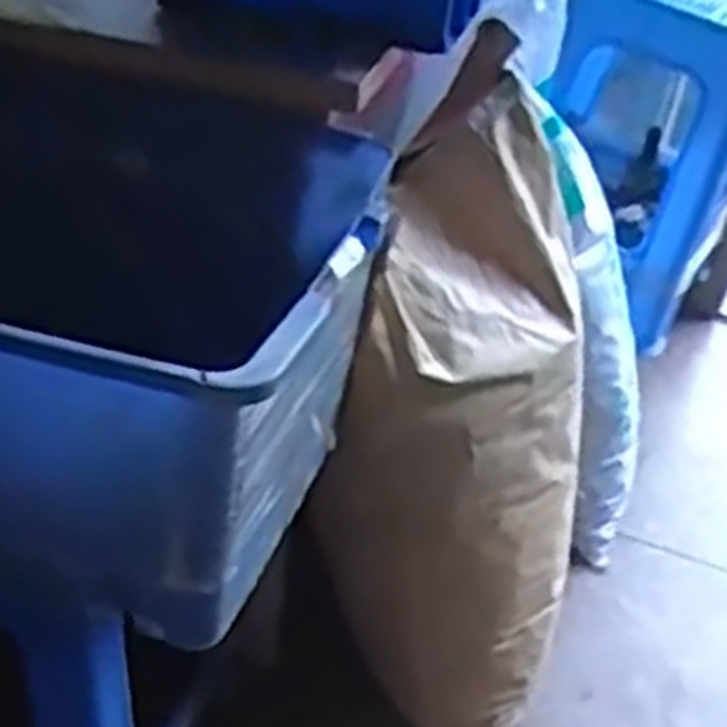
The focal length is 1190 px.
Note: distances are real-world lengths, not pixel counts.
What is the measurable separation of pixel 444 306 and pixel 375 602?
32.4 centimetres

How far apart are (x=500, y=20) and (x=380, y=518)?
20.48 inches

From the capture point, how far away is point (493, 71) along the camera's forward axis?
130.9cm

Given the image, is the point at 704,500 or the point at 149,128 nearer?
the point at 149,128

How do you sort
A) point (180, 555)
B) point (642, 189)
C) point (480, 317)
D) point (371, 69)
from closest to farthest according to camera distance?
point (180, 555), point (371, 69), point (480, 317), point (642, 189)

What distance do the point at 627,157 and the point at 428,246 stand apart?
3.191 feet

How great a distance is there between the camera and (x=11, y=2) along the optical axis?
1.020 metres

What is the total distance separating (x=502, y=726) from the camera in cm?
137.8

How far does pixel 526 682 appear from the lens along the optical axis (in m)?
1.369

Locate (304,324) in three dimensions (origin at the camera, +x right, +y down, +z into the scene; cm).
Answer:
(-3.9, -2.4, 78.0)

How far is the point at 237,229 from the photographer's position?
1.083 m

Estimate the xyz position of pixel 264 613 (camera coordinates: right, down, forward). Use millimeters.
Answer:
(-100, 255, 1201)

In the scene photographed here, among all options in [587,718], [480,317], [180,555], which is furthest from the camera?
[587,718]

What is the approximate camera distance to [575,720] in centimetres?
142.2

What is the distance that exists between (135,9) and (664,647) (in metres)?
1.009

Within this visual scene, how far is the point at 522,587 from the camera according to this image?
1.315 m

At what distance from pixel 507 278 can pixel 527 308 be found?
0.052m

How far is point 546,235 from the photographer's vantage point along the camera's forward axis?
1278 millimetres

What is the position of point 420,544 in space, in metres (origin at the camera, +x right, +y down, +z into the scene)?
(0.059, 0.187, 1.237)

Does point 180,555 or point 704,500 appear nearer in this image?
point 180,555

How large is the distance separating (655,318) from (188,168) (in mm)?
988

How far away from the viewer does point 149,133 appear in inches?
41.38
